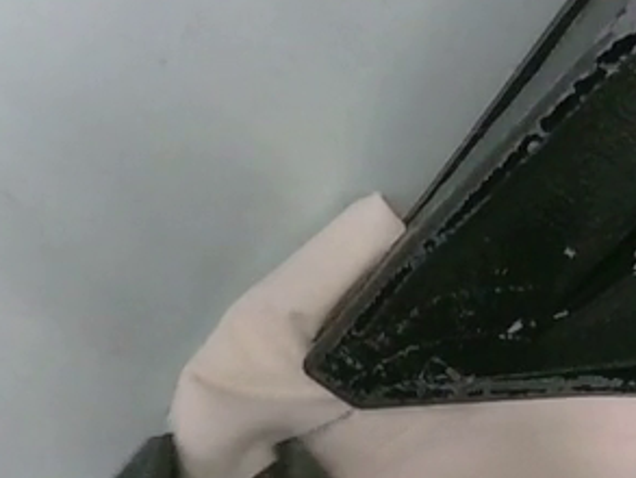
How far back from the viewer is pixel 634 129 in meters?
0.107

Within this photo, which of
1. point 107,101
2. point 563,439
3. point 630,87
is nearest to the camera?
point 630,87

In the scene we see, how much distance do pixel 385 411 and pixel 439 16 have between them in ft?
0.223

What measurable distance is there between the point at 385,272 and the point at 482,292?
0.014 m

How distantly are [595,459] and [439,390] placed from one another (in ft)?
0.252

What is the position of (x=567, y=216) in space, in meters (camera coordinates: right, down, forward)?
(0.032, -0.003, 0.114)

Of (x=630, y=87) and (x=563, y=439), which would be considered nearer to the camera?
(x=630, y=87)

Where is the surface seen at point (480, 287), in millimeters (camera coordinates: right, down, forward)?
(23, 7, 123)

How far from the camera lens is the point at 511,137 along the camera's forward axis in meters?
0.111

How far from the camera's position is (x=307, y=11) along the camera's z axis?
0.141m

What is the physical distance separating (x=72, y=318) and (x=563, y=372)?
0.253 feet

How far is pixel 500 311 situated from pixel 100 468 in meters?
0.074

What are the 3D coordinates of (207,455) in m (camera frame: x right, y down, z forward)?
(-0.019, 0.037, 0.144)

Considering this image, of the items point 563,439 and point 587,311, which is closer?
point 587,311

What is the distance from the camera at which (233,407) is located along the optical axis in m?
0.141

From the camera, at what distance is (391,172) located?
0.498 ft

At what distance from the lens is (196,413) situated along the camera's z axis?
0.466 ft

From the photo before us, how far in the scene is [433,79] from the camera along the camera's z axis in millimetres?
151

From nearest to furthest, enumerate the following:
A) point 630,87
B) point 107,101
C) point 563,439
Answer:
point 630,87 < point 107,101 < point 563,439

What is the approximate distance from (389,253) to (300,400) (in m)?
0.029

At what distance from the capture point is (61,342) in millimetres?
138

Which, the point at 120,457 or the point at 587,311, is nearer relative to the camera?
the point at 587,311

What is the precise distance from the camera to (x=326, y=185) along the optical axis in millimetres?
148
